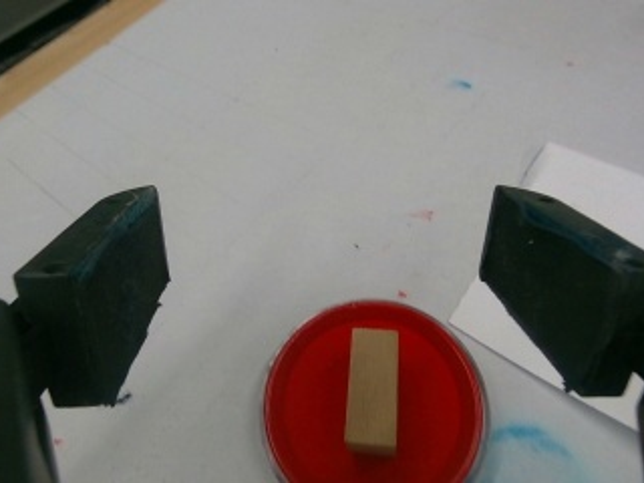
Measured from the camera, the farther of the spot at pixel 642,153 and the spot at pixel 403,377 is the spot at pixel 642,153.
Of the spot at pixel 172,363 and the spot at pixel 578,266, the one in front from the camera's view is the spot at pixel 578,266.
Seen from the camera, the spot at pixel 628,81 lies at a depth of 0.238 meters.
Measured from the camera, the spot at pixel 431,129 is 0.241 meters away.
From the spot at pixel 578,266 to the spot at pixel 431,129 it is 0.173 meters.
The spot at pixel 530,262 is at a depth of 0.093 meters.
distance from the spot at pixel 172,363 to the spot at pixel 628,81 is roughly 0.272 meters
